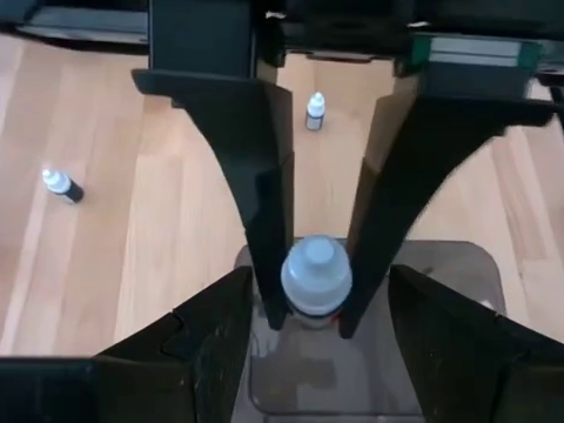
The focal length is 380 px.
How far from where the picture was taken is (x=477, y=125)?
0.082 meters

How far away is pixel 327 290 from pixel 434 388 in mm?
31

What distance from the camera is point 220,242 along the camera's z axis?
1.196ft

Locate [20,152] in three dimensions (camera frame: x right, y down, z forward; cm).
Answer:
(-26.6, -6.0, 39.0)

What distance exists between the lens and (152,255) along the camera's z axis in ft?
1.172

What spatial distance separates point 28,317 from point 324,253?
0.345 meters

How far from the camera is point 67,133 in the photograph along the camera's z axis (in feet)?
1.314

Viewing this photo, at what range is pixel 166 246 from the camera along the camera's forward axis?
0.361m

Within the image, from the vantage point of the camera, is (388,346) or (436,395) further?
(388,346)

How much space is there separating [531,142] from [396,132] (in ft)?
1.380

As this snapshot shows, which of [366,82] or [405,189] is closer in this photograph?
[405,189]

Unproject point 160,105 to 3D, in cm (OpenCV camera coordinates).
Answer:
(-13.2, -11.6, 41.8)

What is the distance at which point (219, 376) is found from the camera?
70 millimetres

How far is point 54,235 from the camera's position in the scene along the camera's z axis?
0.361m

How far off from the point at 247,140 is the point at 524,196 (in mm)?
401

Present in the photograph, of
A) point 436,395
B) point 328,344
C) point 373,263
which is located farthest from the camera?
point 328,344

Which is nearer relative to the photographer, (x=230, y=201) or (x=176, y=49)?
(x=176, y=49)

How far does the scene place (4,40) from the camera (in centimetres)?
44.1

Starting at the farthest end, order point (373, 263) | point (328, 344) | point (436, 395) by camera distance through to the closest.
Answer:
point (328, 344)
point (373, 263)
point (436, 395)

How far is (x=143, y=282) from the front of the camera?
13.69 inches

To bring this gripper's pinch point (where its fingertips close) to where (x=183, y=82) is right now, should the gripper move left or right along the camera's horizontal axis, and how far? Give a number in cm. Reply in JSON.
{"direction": "left", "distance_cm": 3.4}

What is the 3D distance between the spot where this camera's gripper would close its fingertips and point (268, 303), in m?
0.020

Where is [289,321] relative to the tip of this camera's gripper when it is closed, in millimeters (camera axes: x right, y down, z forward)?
(-5, 78, 230)

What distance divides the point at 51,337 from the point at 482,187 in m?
0.437

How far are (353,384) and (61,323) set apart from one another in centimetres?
25.8

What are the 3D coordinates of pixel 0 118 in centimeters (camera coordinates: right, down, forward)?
(-29.6, -9.8, 40.4)

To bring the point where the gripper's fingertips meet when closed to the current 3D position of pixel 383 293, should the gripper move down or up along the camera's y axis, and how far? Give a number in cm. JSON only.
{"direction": "down", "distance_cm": 5.6}
